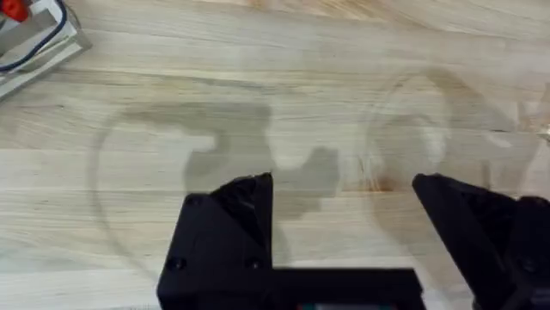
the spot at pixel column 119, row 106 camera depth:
365 millimetres
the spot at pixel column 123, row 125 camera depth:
366 millimetres
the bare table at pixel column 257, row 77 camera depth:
395 millimetres
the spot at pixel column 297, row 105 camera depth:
406 millimetres
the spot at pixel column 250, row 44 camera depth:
392 millimetres
